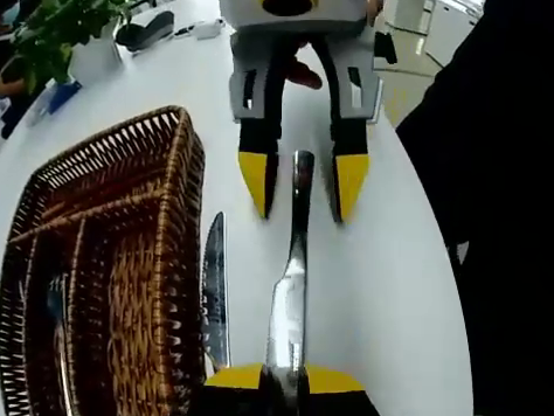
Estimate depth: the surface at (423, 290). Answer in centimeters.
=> 14.9 cm
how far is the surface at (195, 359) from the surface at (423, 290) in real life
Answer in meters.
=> 0.165 m
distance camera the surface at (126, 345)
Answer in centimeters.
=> 13.8 cm
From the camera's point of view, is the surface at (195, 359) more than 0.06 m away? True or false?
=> true
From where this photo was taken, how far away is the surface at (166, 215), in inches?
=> 5.4 in
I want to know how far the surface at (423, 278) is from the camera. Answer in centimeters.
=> 15.3 cm
